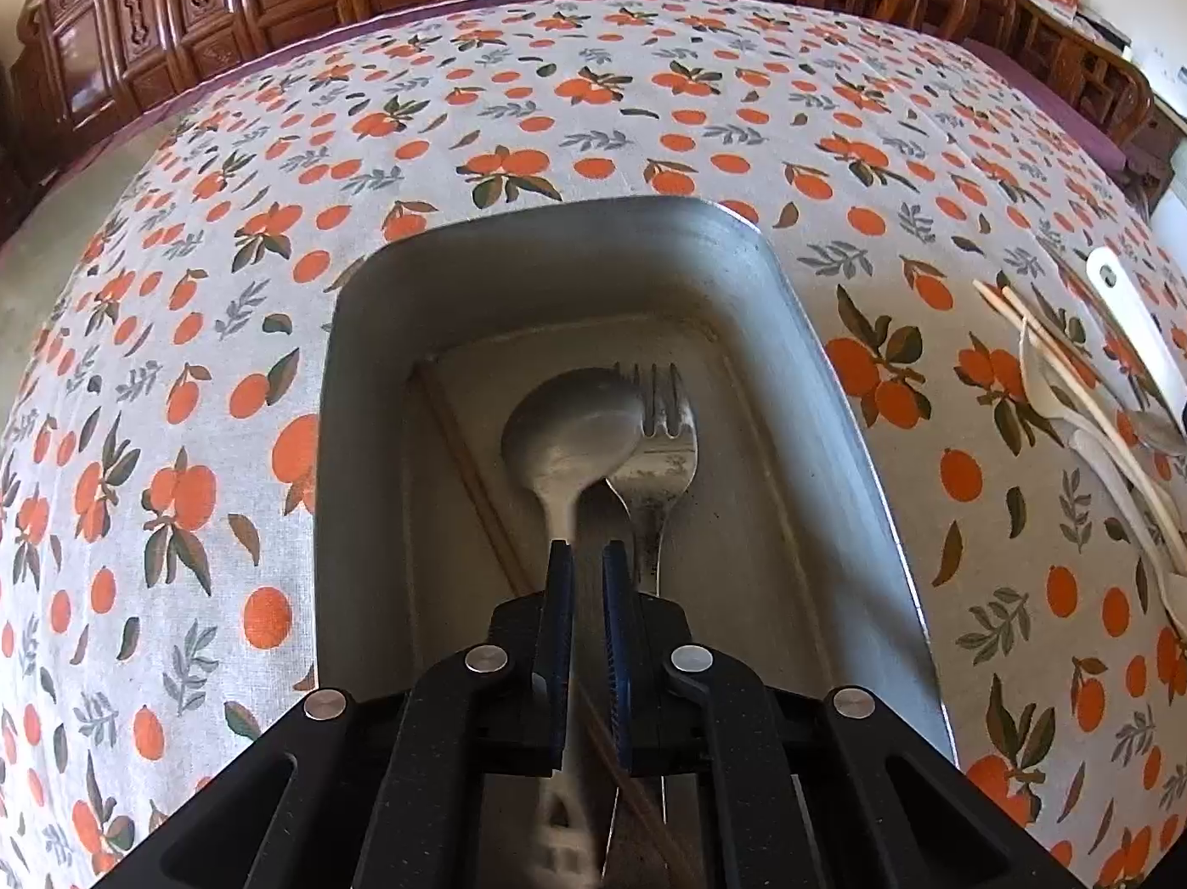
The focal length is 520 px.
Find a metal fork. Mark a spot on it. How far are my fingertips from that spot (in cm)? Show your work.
Where the fingertips would meet: at (587, 563), depth ≈ 13.1 cm
Metal fork: at (653, 480), depth ≈ 14.1 cm
Ahead = object depth - fingertip depth = 14.1 - 13.1 = 1.0 cm
Right of the fingertips ≈ 1.8 cm
Down from the fingertips ≈ -2.0 cm
Total distance = √(ahead² + right² + down²) = √(1.0² + 1.8² + (-2.0)²) = 2.9 cm
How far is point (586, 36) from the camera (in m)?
0.349
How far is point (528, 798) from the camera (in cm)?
11.5
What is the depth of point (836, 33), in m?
0.383
